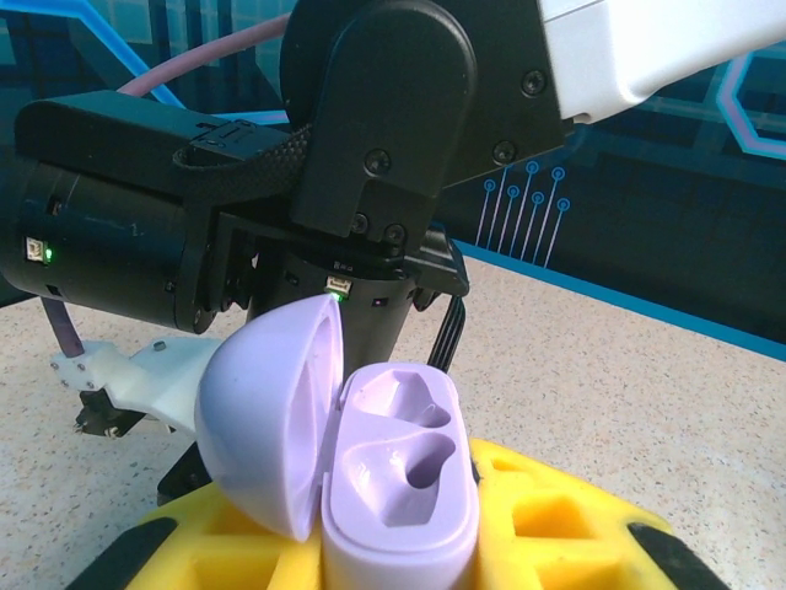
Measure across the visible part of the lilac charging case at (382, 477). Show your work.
Real size ≈ 4.2 cm
Edge pixels: (227, 339), (473, 558)
Size in pixels = √((473 - 227)² + (558 - 339)²) = 329 px
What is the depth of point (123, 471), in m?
0.30
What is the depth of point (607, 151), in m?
0.61
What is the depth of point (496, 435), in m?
0.37
